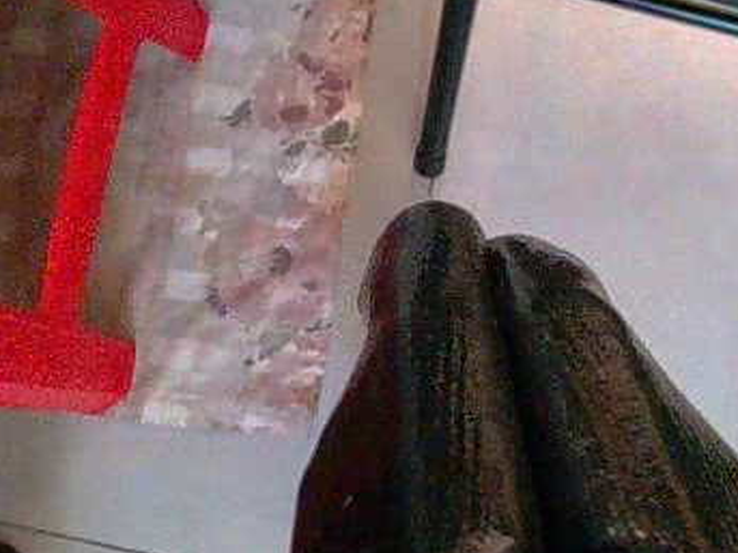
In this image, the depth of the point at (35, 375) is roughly 20 inches.
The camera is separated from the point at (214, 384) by 25 inches.
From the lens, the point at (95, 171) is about 22 inches away.
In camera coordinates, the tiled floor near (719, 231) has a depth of 24 inches.
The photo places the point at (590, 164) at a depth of 24 inches.
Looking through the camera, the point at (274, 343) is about 25 inches away.
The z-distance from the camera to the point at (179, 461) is 25 inches.
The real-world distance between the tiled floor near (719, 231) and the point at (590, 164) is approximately 4 inches.
